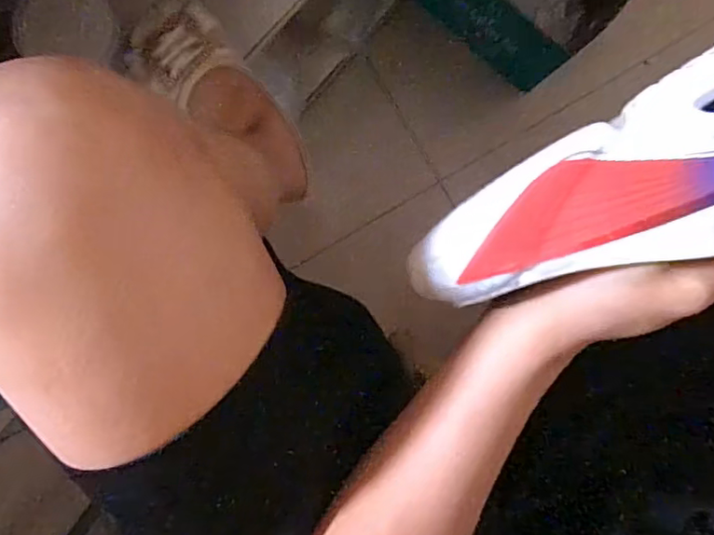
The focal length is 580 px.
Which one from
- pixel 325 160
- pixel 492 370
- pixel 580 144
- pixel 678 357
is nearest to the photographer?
pixel 580 144

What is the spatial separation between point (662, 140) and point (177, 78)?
0.456 m

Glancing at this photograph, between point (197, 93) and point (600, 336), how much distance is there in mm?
435

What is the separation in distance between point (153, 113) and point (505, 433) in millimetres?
227

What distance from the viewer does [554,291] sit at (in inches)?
10.99

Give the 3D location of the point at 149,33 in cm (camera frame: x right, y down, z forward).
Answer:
(-20.2, -22.8, 53.5)

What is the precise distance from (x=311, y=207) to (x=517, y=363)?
0.765m

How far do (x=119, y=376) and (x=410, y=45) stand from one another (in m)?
0.928

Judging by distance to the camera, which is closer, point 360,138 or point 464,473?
point 464,473

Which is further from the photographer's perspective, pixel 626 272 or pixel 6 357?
pixel 626 272

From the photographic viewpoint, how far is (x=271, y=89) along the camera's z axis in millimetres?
910

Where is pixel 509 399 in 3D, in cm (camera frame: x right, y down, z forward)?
(7.4, 6.3, 29.3)

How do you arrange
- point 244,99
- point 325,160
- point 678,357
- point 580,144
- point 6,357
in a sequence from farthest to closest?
1. point 325,160
2. point 244,99
3. point 678,357
4. point 580,144
5. point 6,357

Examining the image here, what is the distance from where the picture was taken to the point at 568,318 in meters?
0.280

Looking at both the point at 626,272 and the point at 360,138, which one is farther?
the point at 360,138

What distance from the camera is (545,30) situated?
3.317 feet

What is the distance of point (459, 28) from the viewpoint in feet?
3.322

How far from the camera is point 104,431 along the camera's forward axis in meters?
0.230

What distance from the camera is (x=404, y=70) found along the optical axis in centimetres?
102.6

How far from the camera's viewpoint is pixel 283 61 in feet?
2.968

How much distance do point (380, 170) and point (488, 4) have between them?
0.349m

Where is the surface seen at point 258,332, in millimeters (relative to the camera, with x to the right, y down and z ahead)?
(-45, 29, 263)

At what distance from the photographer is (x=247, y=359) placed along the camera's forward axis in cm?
25.6
